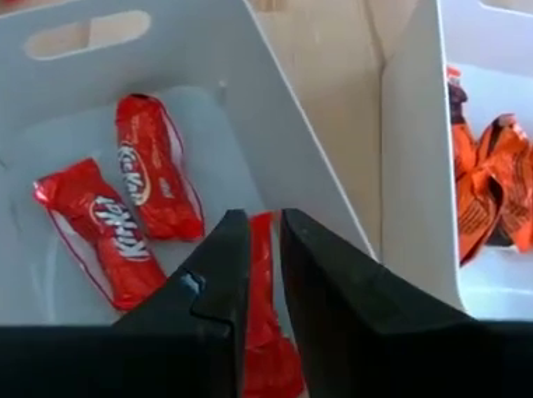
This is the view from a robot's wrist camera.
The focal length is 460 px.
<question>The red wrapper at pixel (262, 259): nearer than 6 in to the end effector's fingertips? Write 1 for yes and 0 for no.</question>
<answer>1</answer>
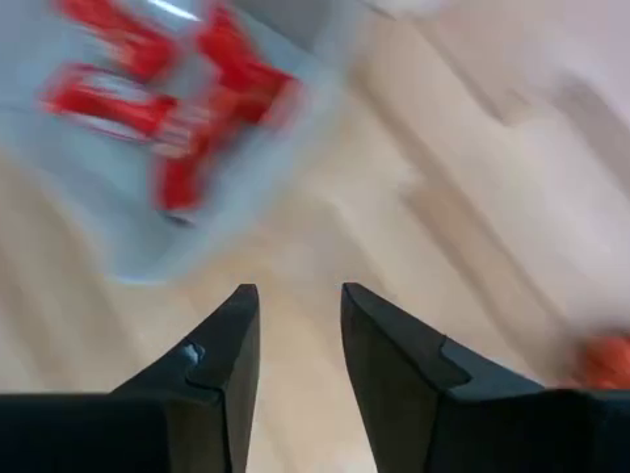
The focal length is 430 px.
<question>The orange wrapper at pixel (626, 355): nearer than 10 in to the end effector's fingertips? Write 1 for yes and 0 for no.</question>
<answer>1</answer>
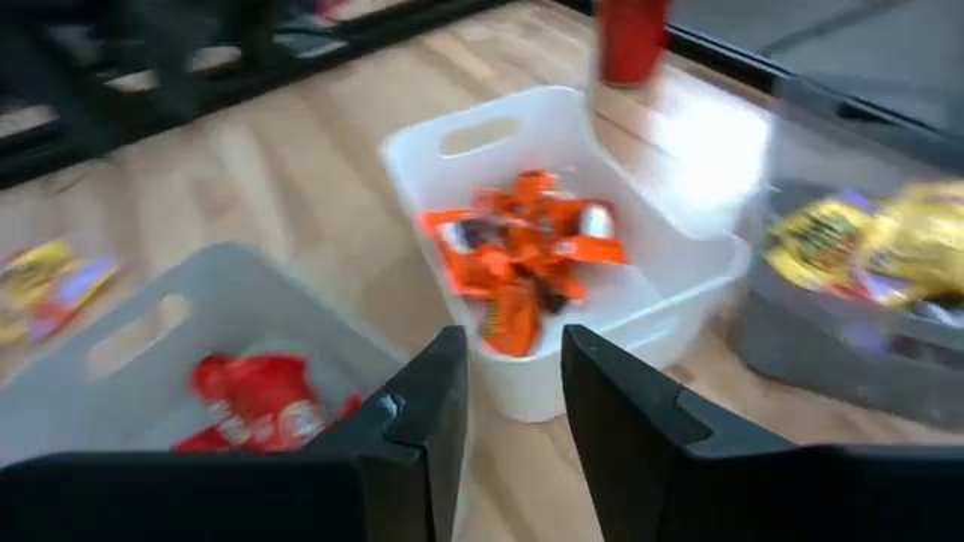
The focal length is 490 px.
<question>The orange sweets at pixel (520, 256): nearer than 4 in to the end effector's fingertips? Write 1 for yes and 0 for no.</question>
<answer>0</answer>
